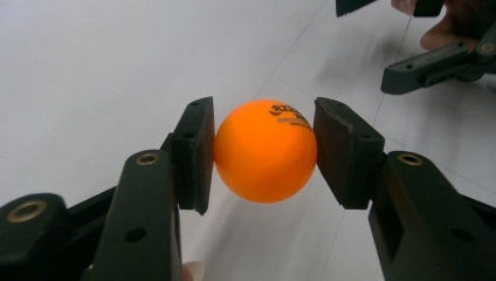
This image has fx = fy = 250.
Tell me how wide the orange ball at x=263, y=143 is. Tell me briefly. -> The physical width of the orange ball at x=263, y=143 comes out to 3.5 centimetres.
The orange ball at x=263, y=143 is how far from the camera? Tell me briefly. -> Relative to the camera, the orange ball at x=263, y=143 sits at a depth of 7.7 centimetres.
